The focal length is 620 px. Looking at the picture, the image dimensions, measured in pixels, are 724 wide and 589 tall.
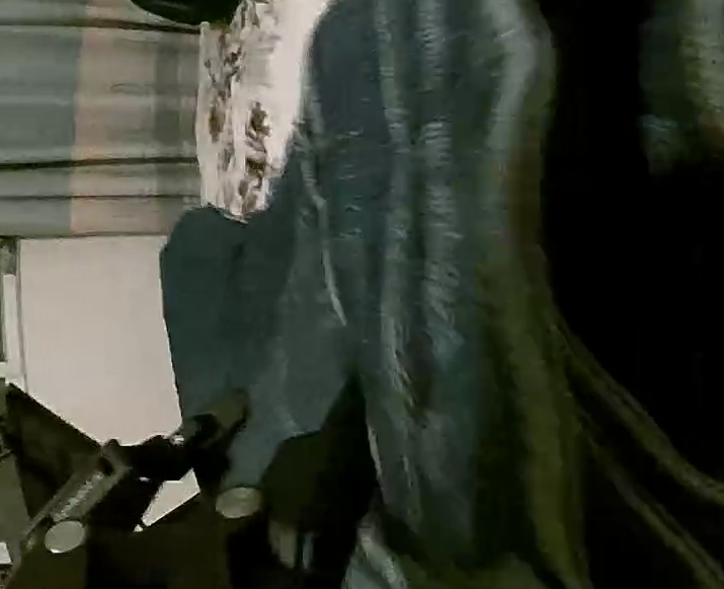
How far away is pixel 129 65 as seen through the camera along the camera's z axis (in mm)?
1676

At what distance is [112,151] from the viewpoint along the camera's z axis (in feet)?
5.270

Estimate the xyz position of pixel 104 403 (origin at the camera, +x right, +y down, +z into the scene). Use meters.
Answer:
(-0.690, 0.295, 1.546)

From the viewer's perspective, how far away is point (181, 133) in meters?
1.679

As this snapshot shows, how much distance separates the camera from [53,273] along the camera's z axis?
5.144ft

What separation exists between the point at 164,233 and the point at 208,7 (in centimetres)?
69.9

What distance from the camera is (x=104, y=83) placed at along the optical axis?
1642mm

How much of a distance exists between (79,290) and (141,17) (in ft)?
2.694

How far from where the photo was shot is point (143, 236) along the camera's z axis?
1608 millimetres

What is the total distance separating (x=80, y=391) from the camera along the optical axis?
5.028ft

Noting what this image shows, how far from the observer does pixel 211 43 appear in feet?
3.893

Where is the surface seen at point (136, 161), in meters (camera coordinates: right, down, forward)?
(-0.633, -0.335, 1.618)

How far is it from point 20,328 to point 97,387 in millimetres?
266

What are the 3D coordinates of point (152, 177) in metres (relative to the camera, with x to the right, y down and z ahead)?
(-0.582, -0.293, 1.625)

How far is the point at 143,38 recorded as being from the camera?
1704mm
